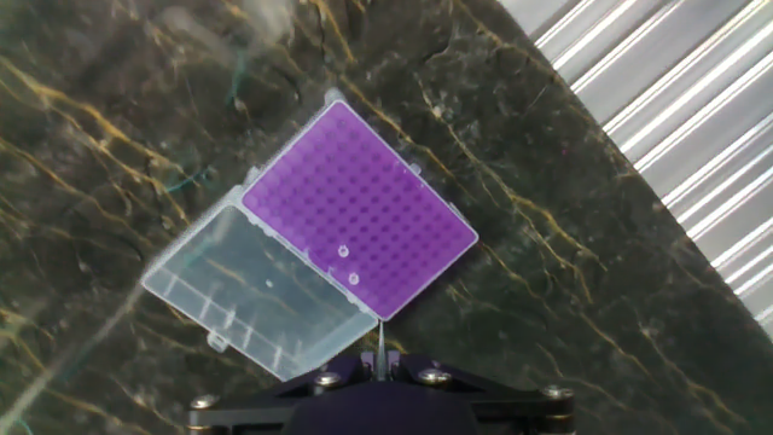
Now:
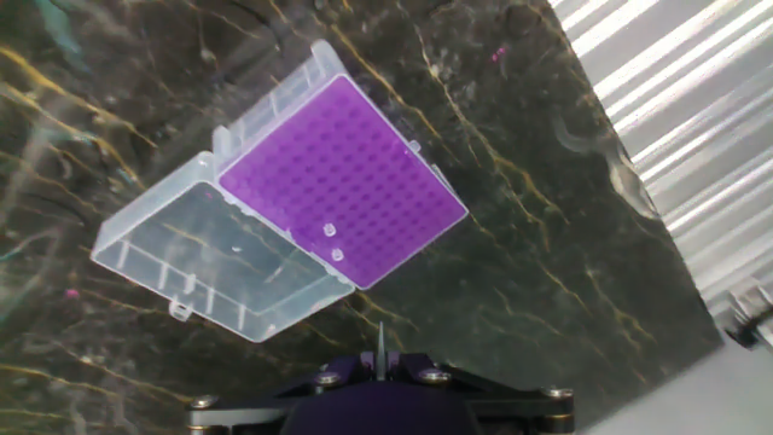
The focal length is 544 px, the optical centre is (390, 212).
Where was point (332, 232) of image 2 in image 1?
[346, 253]
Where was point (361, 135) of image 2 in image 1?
[363, 157]
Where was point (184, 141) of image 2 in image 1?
[223, 182]
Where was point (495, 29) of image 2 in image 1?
[487, 71]
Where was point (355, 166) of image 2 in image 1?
[361, 187]
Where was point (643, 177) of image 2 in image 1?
[679, 218]
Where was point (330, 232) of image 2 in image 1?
[343, 253]
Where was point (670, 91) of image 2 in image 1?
[687, 124]
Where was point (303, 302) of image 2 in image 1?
[333, 345]
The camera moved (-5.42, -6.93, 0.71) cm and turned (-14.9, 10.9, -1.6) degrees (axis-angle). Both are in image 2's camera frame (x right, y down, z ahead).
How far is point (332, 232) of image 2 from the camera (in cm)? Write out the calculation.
Match in image 1: (346, 253)
Lens distortion: small
Without the rotation = (346, 253) rotated by (14.9, -10.9, 1.6) degrees = (238, 106)
Disparity in y = 106 − 232 = -126 px
Pixels from centre = 106 − 212 = -106 px
Depth = (focal length × move down − pixels from centre × move ahead) ÷ disparity = (544 × (-6.93) − (-106) × 0.71) ÷ (-126) = (-3769.92 − (-75.26)) ÷ (-126) = -3694.66 ÷ (-126) = 29.3 cm
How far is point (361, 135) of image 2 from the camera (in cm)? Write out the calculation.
Match in image 1: (363, 157)
Lens distortion: small
Without the rotation = (363, 157) rotated by (14.9, -10.9, 1.6) degrees = (255, 0)
Disparity in y = 0 − 135 = -135 px
Pixels from centre = 0 − 212 = -212 px
Depth = (focal length × move down − pixels from centre × move ahead) ÷ disparity = (544 × (-6.93) − (-212) × 0.71) ÷ (-135) = (-3769.92 − (-150.52)) ÷ (-135) = -3619.4 ÷ (-135) = 26.8 cm
